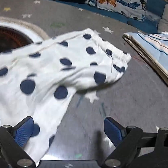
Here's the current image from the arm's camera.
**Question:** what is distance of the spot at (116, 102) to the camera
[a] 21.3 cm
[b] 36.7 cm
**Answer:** [a]

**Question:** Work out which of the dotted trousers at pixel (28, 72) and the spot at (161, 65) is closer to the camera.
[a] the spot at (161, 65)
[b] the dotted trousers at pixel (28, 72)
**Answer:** [b]

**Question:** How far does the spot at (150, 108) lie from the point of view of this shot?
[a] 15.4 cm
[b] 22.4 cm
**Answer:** [b]

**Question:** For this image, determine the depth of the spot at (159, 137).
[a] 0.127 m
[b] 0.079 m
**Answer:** [b]

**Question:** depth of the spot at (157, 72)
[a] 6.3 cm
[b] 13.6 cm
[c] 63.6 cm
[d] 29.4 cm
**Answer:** [d]

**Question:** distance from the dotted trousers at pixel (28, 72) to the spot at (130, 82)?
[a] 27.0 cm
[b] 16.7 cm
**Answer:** [b]

